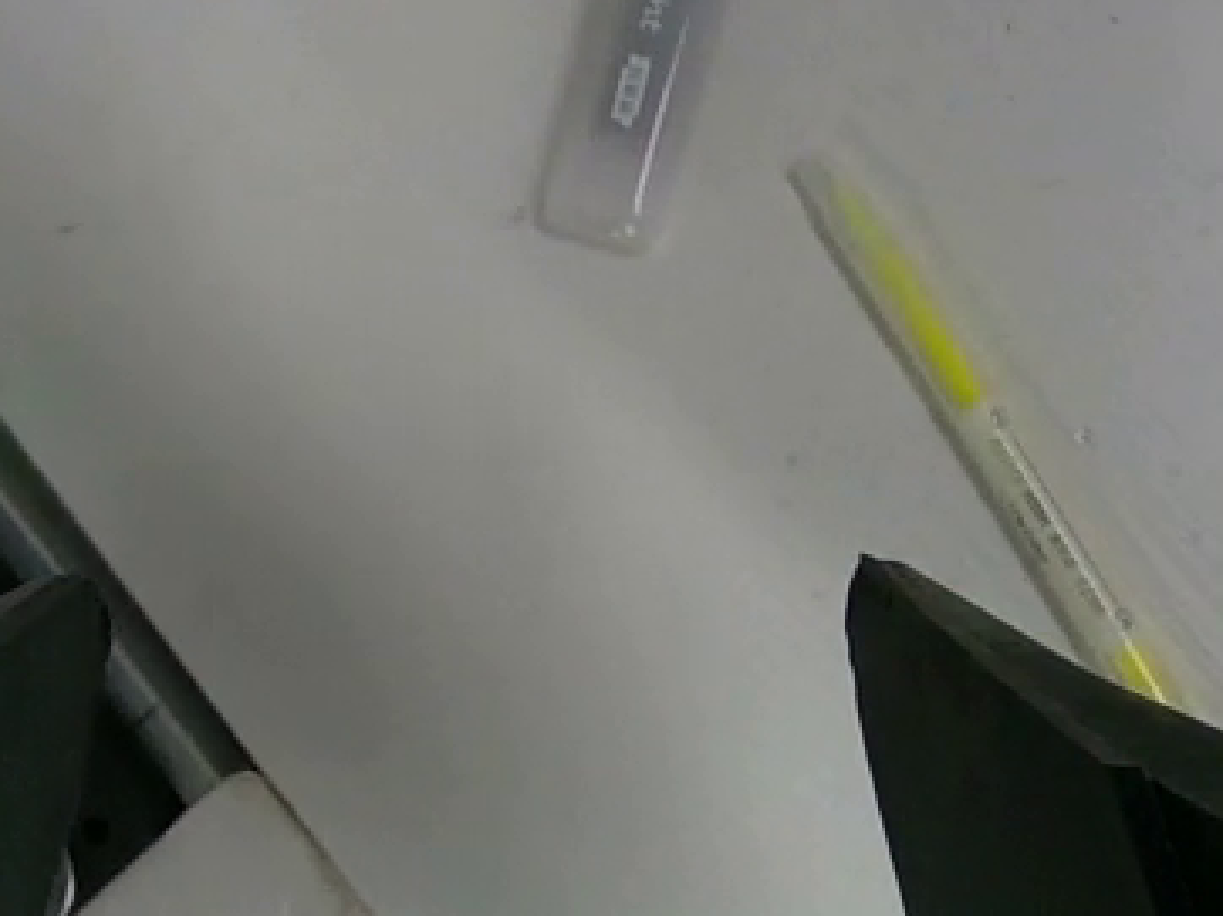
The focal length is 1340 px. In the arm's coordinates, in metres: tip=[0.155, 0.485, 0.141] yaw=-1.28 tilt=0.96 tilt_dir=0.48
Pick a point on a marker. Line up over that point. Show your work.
Marker: at (667, 1)
Spot straight below the gripper: (647, 559)
Gap right in the image ≈ 0.009 m
Gap up in the image ≈ 0.103 m
Image right, in the arm's axes = (cos(yaw), sin(yaw)) = (cos(-1.28), sin(-1.28)) = (0.287, -0.958)
Image up, in the arm's axes = (-sin(yaw), cos(yaw)) = (0.958, 0.287)
Move = gap right · image right + gap up · image up = 0.009 · (0.287, -0.958) + 0.103 · (0.958, 0.287) = (0.101, 0.021) m
Goal = tip + move = (0.155, 0.485) + (0.101, 0.021) = (0.256, 0.506) m
Distance to move = √(0.101² + 0.021²) = 0.103 m
Already lined up (within 0.02 m)? 0.103 ≥ 0.02, so no
